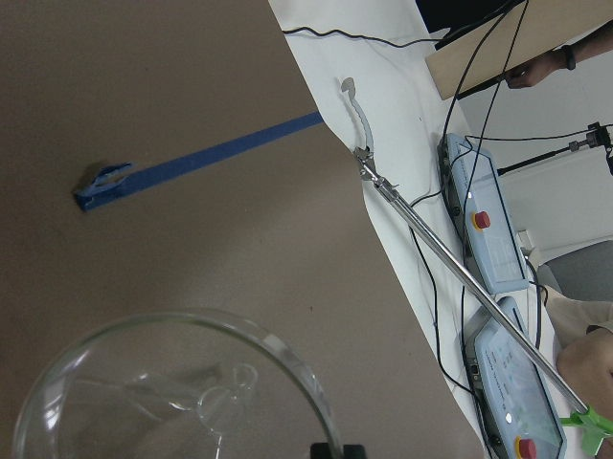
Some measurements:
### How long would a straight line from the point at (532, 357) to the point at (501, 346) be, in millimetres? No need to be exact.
about 59 millimeters

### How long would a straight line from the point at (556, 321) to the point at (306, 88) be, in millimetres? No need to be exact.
about 1203 millimeters

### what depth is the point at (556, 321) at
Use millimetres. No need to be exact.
about 1264 millimeters

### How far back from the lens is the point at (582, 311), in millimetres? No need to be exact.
about 1278 millimeters

